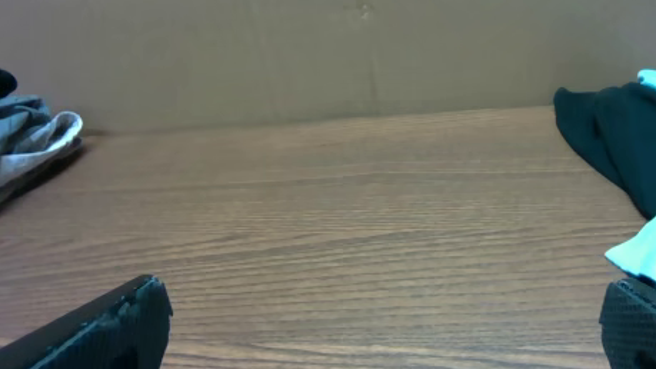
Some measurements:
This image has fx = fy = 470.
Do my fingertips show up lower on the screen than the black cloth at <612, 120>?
Yes.
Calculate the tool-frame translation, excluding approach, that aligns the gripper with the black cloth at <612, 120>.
Move 23.2 cm right and 11.5 cm down.
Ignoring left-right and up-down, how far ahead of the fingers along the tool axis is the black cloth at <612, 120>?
36.8 cm more.
